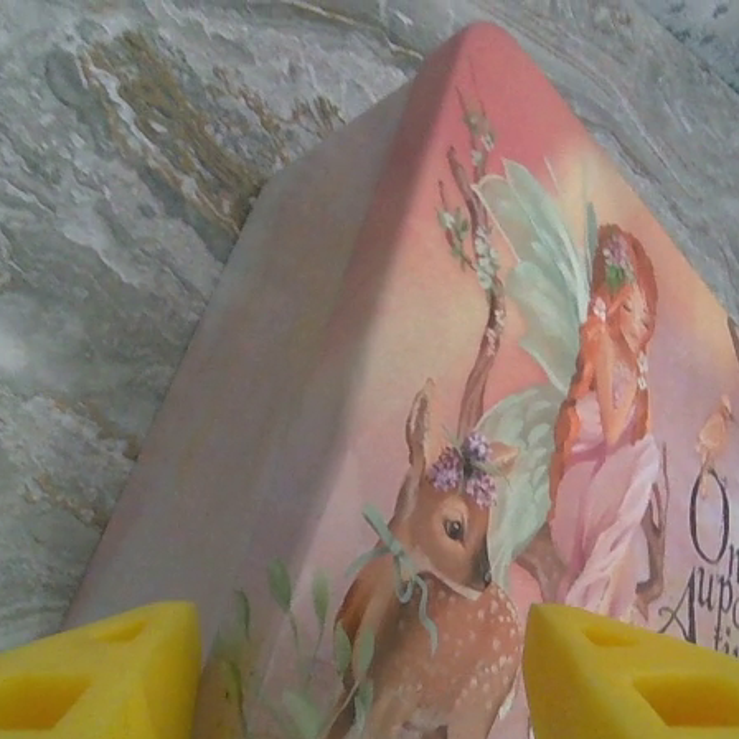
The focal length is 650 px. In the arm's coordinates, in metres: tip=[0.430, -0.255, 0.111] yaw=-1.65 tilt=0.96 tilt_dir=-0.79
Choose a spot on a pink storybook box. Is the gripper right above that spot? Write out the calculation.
Pink storybook box: at (314, 347)
Going straight down, the gripper lands at: (345, 633)
Gap right in the picture: about 0.005 m, ignoring height (the point only appears left of the landing spot because of the viewpoint)
Gap up in the picture: about 0.049 m
Picture right, in the arm's axes = (cos(yaw), sin(yaw)) = (cos(-1.65), sin(-1.65)) = (-0.079, -0.997)
Picture up, in the arm's axes = (-sin(yaw), cos(yaw)) = (0.997, -0.079)
Move = gap right * picture right + gap up * picture up = 0.005 * (-0.079, -0.997) + 0.049 * (0.997, -0.079) = (0.048, -0.009) m
New position = tip + move = (0.430, -0.255) + (0.048, -0.009) = (0.478, -0.264) m
Distance to move = sqrt(0.048^2 + (-0.009)^2) = 0.049 m
Lined up (within 0.02 m)? 0.049 >= 0.02, so no
